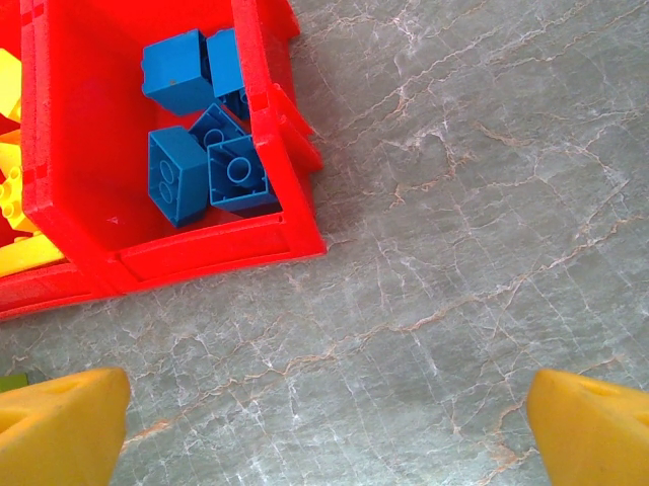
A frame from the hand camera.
the blue bricks at x=200, y=153–point x=261, y=420 distance: 5.9 in
estimated depth of the blue bricks at x=200, y=153: 8.4 in
3D dist point x=179, y=31 to point x=352, y=176: 5.8 in
farther from camera (point x=582, y=331 vs point x=179, y=31): Point x=179, y=31
point x=352, y=176 distance from viewpoint: 8.8 in
nearer item, point x=616, y=310 vs point x=261, y=420: Point x=616, y=310
depth at point x=596, y=93: 7.6 in
